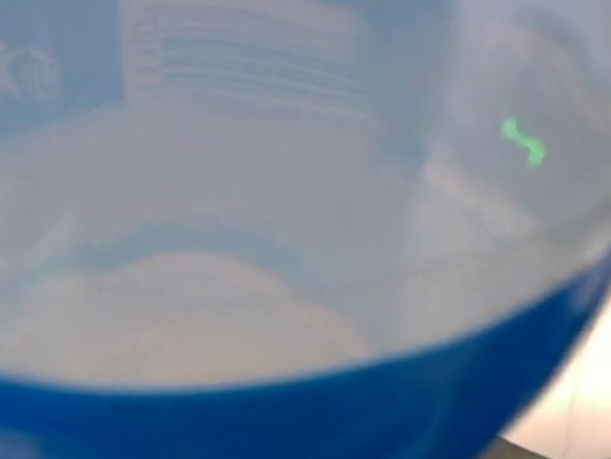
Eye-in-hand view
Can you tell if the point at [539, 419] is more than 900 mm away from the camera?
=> No
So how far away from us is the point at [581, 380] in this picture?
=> Around 401 mm
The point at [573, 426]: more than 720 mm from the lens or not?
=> No
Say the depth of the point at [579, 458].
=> Around 383 mm
